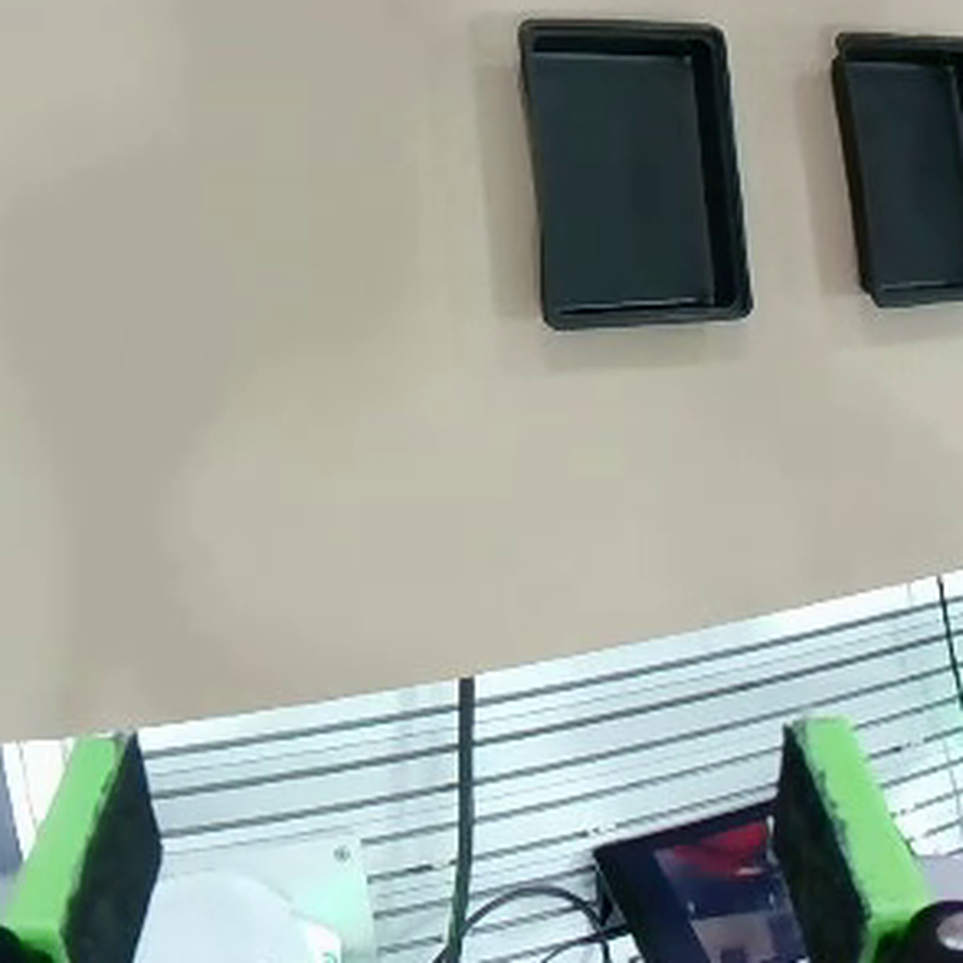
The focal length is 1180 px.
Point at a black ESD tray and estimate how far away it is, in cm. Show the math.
Position in the image: (630, 113)
Opposite edges: (622, 22), (648, 323)
Span in the image = sqrt((648 - 622)^2 + (323 - 22)^2) = 302 px
Real span: about 18.9 cm
Distance = focal length * real span / span in the image = 1180 * 18.9 / 302 = 73.8 cm
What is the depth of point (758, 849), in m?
0.856
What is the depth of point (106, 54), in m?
0.643
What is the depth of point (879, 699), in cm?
93.0
